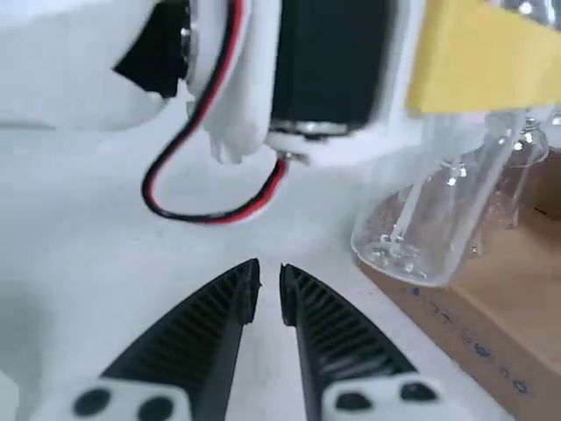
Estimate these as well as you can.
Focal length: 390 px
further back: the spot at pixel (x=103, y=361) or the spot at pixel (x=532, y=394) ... The spot at pixel (x=103, y=361).
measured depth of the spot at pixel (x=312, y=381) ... 84 millimetres.
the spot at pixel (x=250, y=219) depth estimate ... 306 millimetres.
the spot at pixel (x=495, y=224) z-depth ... 298 millimetres.
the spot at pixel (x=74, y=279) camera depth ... 275 millimetres.
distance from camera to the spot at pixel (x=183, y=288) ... 267 millimetres.
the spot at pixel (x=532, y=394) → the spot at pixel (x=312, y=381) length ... 161 millimetres.
